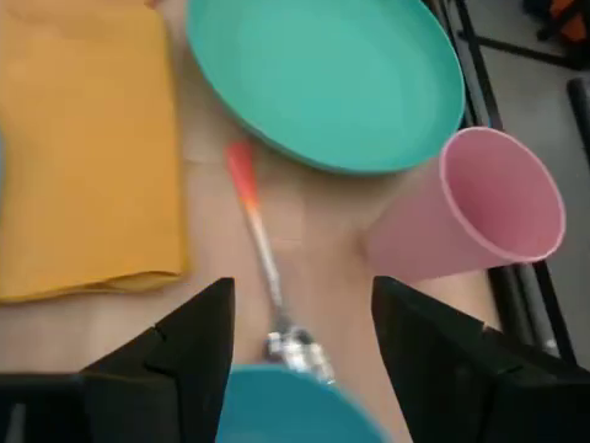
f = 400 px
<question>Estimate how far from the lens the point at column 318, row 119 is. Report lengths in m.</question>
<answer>0.332 metres or so.</answer>
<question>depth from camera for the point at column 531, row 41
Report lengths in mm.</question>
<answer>Depth: 2173 millimetres.</answer>
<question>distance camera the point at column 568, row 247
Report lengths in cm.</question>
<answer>That's 165.1 centimetres.</answer>
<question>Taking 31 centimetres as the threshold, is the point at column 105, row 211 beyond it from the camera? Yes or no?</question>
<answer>no</answer>
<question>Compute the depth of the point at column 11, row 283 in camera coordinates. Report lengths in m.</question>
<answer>Roughly 0.199 metres.</answer>
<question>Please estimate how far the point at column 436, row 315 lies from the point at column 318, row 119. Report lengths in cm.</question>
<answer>My estimate is 27.1 centimetres.</answer>
